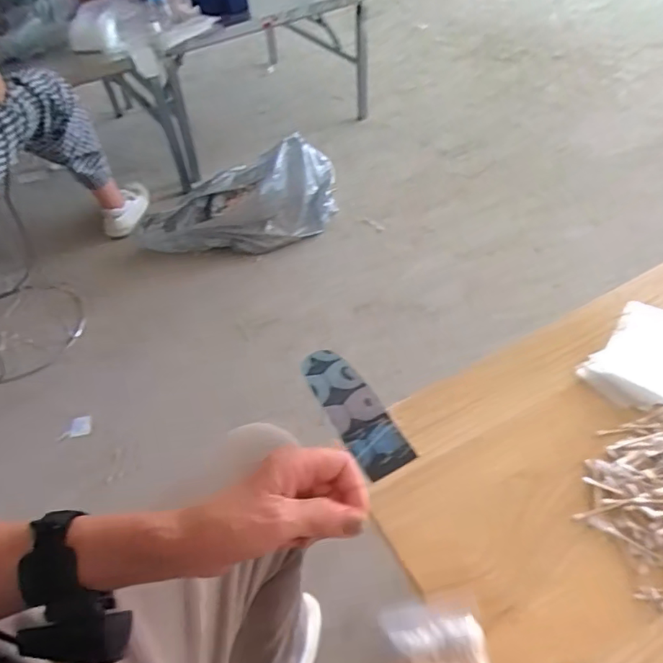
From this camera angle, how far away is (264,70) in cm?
243.5

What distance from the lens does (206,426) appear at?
4.056ft

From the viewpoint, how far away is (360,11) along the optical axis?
1739 mm

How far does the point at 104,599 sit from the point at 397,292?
3.656 ft

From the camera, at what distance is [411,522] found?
0.51 metres

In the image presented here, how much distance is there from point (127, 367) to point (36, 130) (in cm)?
59.2

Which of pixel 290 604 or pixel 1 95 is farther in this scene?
pixel 1 95

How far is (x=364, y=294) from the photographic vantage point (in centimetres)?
141.4

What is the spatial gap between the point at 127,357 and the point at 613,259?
4.360 ft

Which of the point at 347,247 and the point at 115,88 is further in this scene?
the point at 115,88

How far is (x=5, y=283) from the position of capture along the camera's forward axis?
4.996 ft

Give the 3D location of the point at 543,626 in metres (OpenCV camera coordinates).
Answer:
(0.182, 0.253, 0.446)

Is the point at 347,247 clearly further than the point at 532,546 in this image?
Yes

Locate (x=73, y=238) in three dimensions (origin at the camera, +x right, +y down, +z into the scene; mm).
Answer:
(-844, -306, 1700)

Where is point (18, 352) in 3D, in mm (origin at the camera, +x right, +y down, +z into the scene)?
(-793, 54, 1315)

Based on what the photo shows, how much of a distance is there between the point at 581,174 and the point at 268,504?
65.66 inches

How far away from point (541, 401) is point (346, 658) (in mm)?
602

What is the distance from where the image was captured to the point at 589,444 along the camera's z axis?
0.56m

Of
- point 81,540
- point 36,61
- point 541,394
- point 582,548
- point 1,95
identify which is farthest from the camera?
point 36,61

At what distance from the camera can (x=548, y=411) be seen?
587 millimetres

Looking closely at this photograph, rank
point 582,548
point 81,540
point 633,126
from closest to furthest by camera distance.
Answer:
point 81,540 < point 582,548 < point 633,126

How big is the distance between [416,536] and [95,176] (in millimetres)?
1368

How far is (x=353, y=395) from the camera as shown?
600mm
